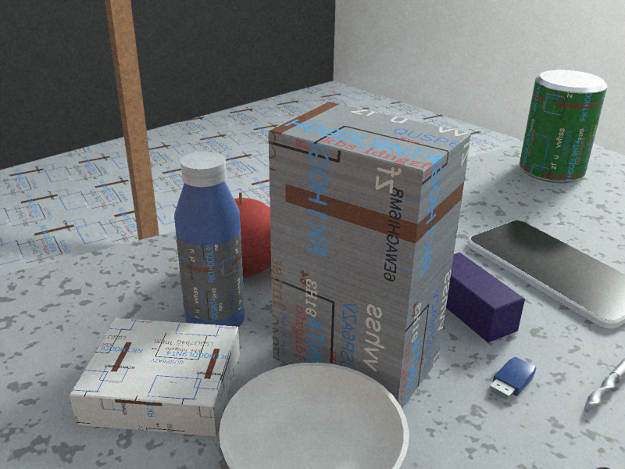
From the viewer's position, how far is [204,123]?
341.6 cm

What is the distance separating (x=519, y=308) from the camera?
1.556 feet

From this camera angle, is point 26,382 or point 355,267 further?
point 26,382

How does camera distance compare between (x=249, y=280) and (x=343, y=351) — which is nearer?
(x=343, y=351)

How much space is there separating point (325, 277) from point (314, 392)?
7.7 cm

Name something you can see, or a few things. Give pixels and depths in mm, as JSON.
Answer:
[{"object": "box", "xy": [158, 377], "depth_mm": 401}, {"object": "bottle", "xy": [208, 243], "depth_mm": 438}]

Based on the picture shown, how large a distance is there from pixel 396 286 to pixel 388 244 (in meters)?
0.027

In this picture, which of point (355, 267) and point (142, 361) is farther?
point (142, 361)

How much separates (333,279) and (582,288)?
0.249 m

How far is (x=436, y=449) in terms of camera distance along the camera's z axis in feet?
1.273

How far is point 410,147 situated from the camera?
35.2 cm

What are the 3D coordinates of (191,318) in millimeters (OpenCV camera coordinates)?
(-91, 63, 477)

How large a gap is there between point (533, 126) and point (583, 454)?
419 millimetres

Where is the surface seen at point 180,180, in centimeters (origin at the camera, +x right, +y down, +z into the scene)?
(-58.2, -23.8, 280.4)

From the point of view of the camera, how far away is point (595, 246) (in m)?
0.600

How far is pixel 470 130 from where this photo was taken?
3391mm

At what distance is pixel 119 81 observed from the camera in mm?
1932

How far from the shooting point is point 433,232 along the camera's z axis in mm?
367
